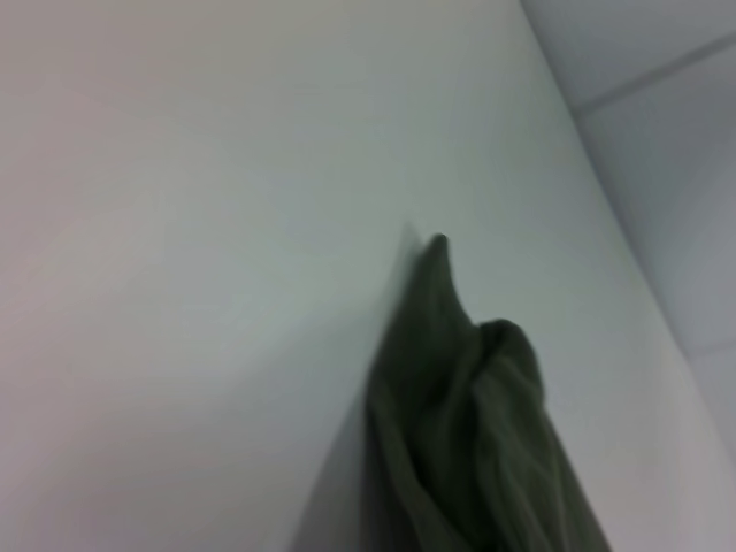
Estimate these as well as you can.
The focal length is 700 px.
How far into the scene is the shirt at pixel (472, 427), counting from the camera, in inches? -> It's 12.1 in away.
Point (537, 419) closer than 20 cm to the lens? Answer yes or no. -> no
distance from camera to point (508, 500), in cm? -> Depth: 29.1 cm.
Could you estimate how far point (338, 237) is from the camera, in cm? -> I'd say 27.4 cm.
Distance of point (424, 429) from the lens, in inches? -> It's about 11.0 in away.
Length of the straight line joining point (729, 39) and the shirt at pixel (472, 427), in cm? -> They're about 70.7 cm apart.
